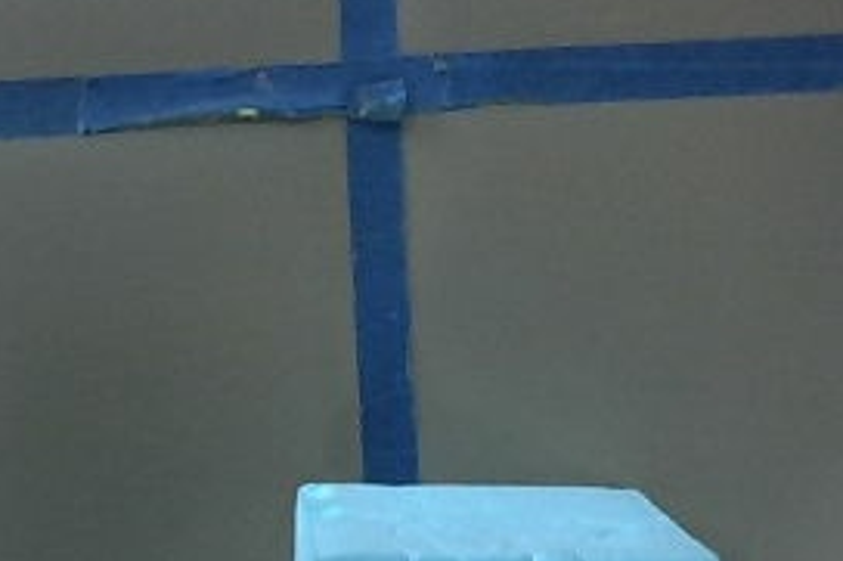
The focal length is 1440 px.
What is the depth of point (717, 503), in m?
0.262
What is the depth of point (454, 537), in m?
0.226
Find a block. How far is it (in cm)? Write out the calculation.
Location: (426, 547)
Edge pixels: (295, 553), (711, 553)
Span in pixels = 711 − 295 = 416 px
Actual span ≈ 6.7 cm
Depth = focal length × actual span ÷ span in pixels = 1440 × 6.7 ÷ 416 = 23.2 cm
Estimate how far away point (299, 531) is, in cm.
24.0
